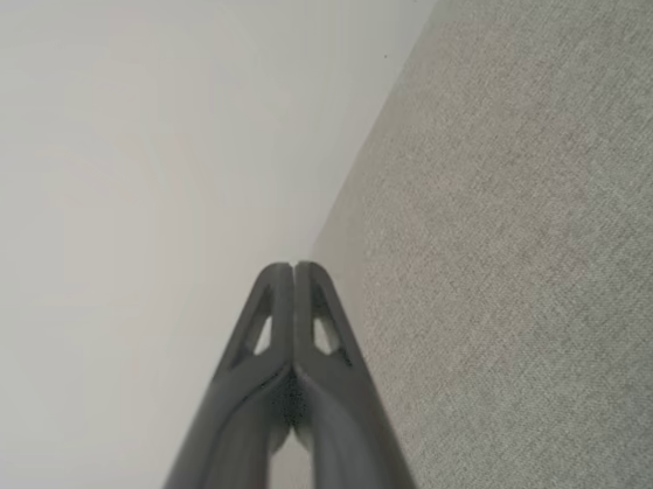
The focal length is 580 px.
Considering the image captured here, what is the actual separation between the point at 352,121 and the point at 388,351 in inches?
14.10

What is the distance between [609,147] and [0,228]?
1.779ft

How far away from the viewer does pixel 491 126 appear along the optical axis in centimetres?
26.8

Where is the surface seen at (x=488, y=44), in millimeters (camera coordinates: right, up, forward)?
(83, 102, 290)

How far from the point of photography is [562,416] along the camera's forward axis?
0.197 metres

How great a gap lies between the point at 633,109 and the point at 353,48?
411mm

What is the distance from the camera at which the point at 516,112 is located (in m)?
0.254

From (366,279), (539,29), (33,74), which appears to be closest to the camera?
(539,29)

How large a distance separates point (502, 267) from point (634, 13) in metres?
0.107

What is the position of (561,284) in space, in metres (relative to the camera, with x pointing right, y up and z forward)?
(0.081, -0.013, 0.208)

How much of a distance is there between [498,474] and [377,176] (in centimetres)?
20.8

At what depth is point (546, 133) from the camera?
233mm

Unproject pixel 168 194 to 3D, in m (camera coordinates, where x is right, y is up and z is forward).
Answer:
(-0.159, 0.050, 0.568)

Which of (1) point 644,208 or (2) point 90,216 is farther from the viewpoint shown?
(2) point 90,216

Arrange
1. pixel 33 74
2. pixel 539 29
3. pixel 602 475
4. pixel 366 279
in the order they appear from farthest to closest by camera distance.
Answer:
pixel 33 74 → pixel 366 279 → pixel 539 29 → pixel 602 475

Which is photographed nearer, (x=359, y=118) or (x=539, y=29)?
(x=539, y=29)

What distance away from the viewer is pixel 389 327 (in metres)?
0.307

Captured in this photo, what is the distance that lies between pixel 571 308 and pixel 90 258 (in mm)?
494

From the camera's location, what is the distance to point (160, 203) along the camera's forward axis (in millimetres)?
569

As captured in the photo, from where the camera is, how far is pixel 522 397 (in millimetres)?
213

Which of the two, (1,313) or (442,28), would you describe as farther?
(1,313)

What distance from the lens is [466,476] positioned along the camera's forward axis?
23.0 cm

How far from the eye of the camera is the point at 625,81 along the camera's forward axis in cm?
20.2
